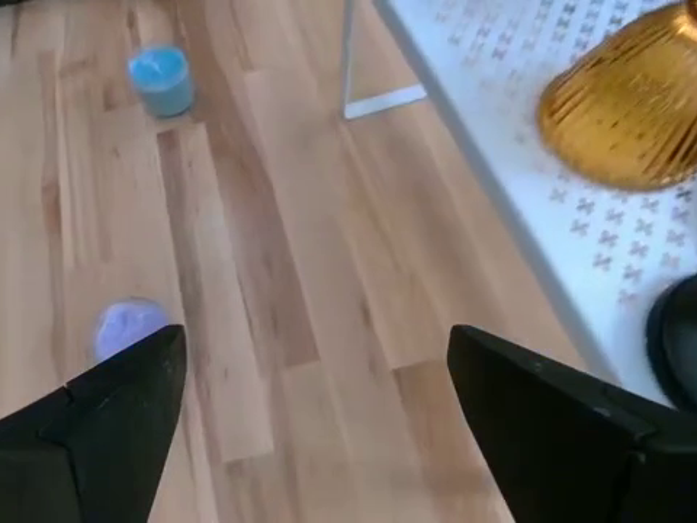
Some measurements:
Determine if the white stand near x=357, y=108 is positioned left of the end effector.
No.
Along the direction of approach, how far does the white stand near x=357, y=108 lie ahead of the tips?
34.3 cm.
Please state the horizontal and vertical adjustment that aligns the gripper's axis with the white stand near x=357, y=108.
Right by 5.5 cm / up by 3.8 cm.
